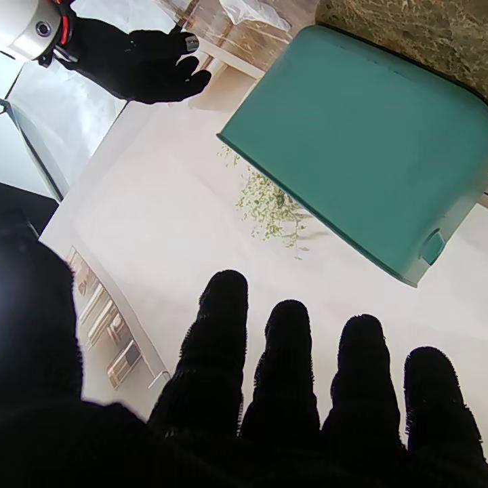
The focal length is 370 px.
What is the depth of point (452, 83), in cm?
28.7
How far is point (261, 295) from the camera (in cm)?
72.5
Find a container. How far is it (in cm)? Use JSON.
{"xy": [363, 150], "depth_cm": 30.4}
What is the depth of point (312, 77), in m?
0.34
